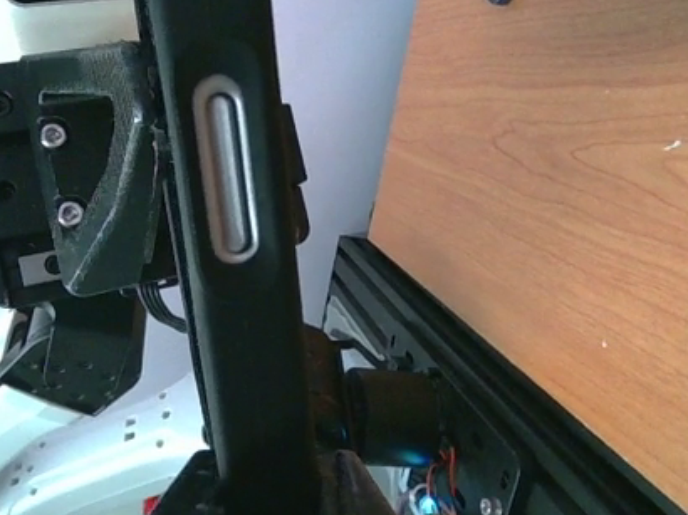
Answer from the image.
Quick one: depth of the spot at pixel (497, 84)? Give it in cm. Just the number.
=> 43.7
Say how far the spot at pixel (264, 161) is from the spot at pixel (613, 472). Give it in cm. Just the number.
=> 29.4
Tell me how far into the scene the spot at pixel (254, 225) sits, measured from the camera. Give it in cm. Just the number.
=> 6.6
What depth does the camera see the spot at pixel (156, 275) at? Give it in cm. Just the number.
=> 17.9
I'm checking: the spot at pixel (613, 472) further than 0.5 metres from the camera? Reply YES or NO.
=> NO
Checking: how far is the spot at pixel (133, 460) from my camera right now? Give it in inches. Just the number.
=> 15.5
